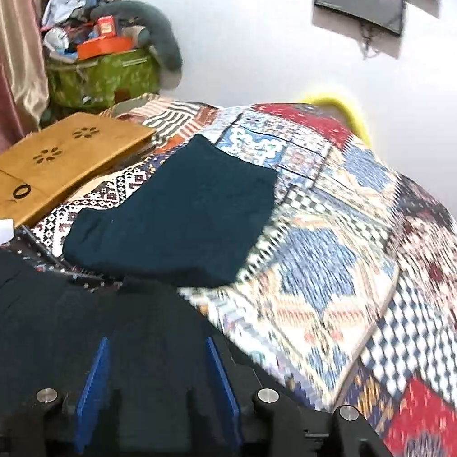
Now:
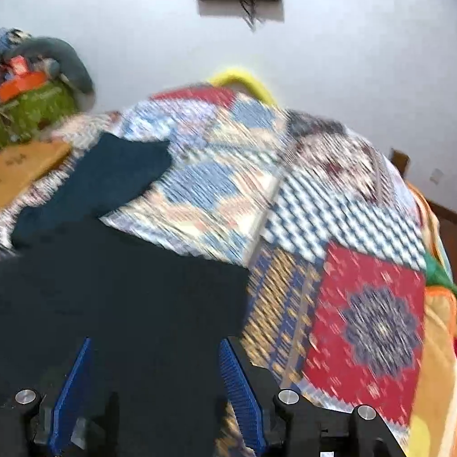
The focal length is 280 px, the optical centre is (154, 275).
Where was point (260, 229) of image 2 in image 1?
[362, 349]
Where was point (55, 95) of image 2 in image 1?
[139, 66]
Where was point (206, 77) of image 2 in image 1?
[304, 91]
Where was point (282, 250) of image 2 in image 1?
[373, 378]
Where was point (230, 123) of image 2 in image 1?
[342, 172]
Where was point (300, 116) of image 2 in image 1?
[412, 188]
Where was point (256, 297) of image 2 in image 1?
hidden
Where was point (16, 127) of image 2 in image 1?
[89, 88]
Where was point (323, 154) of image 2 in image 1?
[430, 253]
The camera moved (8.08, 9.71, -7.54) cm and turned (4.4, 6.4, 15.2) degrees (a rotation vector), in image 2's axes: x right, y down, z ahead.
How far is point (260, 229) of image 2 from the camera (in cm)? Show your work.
Match in image 1: (362, 349)
Lens distortion: too large to triangulate
Depth: about 32.9 cm
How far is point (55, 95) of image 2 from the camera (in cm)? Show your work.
Match in image 1: (139, 66)
Lens distortion: too large to triangulate
Depth: about 131.3 cm
